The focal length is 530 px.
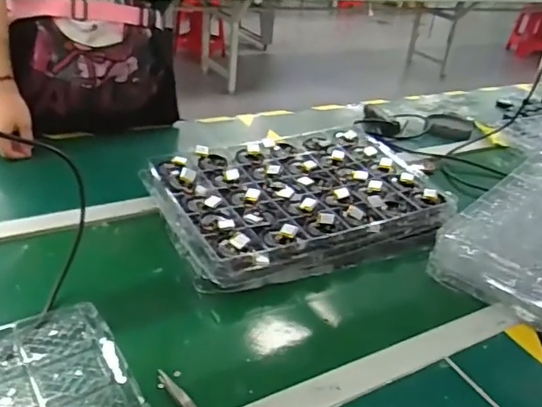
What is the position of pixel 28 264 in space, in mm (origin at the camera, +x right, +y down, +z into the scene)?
(-324, 82, 726)

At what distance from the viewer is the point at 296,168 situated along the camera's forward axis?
3.031 feet

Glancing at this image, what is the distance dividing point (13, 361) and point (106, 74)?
60.5 cm

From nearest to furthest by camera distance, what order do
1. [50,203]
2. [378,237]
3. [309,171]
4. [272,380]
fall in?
1. [272,380]
2. [378,237]
3. [309,171]
4. [50,203]

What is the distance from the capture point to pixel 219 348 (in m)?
0.630

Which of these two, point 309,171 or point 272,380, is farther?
point 309,171

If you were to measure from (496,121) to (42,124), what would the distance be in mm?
1030

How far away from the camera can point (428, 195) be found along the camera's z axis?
875 millimetres

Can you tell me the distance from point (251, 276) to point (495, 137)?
836mm

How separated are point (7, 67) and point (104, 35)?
0.579ft

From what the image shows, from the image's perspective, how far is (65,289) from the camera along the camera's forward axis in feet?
2.322

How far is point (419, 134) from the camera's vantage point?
1.261 m

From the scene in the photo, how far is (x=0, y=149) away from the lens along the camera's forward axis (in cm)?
94.0

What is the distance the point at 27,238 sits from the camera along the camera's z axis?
0.774m

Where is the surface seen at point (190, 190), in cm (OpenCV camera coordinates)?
(-12.5, -1.9, 83.5)

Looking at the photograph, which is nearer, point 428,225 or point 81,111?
point 428,225

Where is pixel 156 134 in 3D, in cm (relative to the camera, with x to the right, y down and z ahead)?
(-24.3, -14.7, 114.9)

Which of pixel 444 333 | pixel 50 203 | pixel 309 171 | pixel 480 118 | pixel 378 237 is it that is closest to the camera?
pixel 444 333

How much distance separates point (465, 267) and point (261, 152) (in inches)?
16.45

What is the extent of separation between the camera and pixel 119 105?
3.506 feet

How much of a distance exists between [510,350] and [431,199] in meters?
0.290

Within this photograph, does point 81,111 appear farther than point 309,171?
Yes

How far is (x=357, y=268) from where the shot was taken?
801 millimetres
